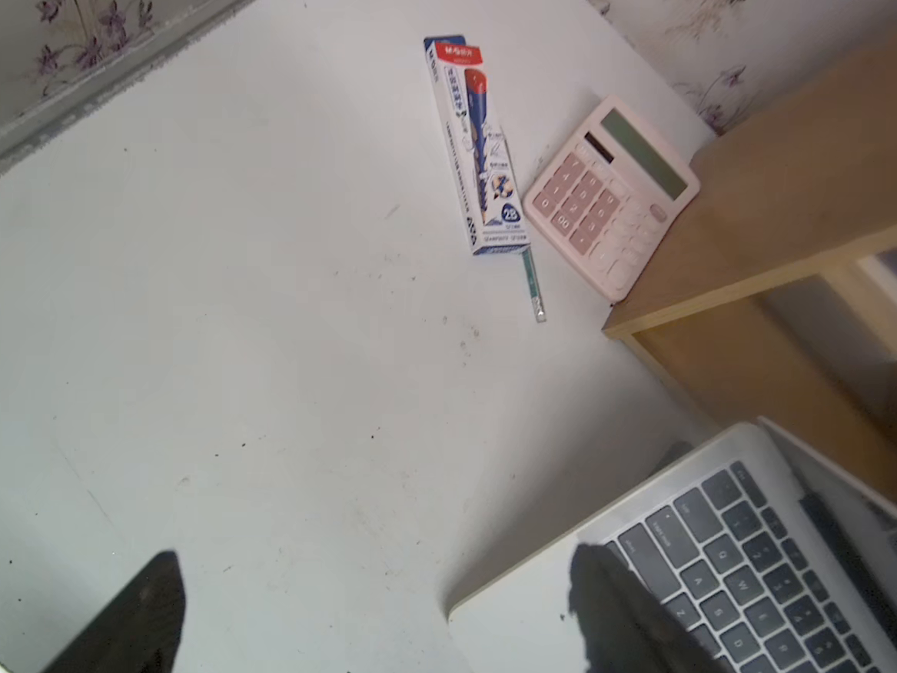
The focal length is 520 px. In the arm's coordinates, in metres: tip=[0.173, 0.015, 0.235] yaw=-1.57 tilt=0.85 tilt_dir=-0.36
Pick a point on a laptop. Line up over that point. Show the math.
Laptop: pixel (878, 641)
Going straight down, the gripper lands at: (238, 493)
Gap right in the picture ≈ 0.333 m
Gap up in the picture ≈ -0.074 m
Picture right, in the arm's axes = (cos(yaw), sin(yaw)) = (cos(-1.57), sin(-1.57)) = (0.001, -1.000)
Picture up, in the arm's axes = (-sin(yaw), cos(yaw)) = (1.000, 0.001)
Move = gap right * picture right + gap up * picture up = 0.333 * (0.001, -1.000) + (-0.074) * (1.000, 0.001) = (-0.074, -0.333) m
New position = tip + move = (0.173, 0.015) + (-0.074, -0.333) = (0.099, -0.318) m
Length of the move = sqrt((-0.074)^2 + (-0.333)^2) = 0.341 m
Already lined up (within 0.02 m)? 0.341 >= 0.02, so no
